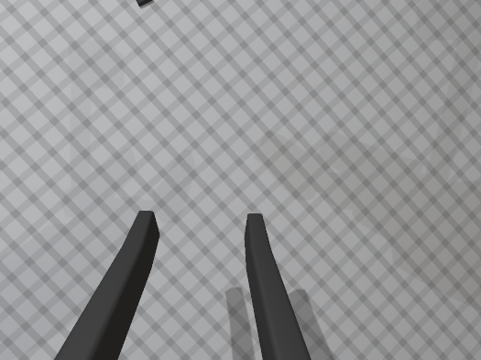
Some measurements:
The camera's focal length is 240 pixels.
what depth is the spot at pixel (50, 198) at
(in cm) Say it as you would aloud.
twenty-three centimetres
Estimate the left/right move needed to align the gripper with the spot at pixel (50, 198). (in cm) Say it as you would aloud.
left fifteen centimetres
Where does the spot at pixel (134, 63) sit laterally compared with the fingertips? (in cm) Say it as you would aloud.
left eight centimetres
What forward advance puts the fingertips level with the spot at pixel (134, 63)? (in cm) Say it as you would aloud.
eighteen centimetres
